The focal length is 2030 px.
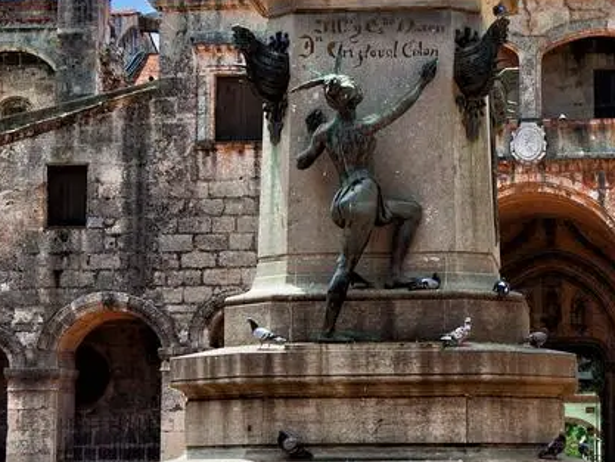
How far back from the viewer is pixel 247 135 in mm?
35520

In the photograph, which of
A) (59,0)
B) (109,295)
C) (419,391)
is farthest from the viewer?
(59,0)

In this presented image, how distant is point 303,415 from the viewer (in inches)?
455

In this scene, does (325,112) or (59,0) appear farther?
(59,0)

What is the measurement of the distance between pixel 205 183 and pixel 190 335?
2.65 metres

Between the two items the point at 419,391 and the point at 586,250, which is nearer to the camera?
the point at 419,391

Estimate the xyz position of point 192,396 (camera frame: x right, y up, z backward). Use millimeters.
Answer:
(-667, -961, -11985)

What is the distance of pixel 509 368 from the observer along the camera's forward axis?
11.5 metres

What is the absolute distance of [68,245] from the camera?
35.7 m

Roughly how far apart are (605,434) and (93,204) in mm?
9986

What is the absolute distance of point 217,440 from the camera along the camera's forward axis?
38.6 ft

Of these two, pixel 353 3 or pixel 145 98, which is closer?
pixel 353 3

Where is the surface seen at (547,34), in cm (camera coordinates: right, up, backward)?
(414, 338, -3463)

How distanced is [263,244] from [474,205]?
133 centimetres

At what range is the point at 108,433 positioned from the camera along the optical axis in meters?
37.6

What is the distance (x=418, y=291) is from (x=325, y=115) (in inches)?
47.6

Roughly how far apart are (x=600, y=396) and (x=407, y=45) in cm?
2613

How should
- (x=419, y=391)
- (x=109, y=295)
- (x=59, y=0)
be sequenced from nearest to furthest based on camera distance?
1. (x=419, y=391)
2. (x=109, y=295)
3. (x=59, y=0)

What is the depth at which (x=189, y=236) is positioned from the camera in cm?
3547

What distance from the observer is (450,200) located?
11894 mm

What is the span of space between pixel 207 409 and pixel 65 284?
79.1 ft

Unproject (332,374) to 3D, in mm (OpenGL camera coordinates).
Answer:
(144, -802, -11466)

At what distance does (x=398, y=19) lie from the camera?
12125mm
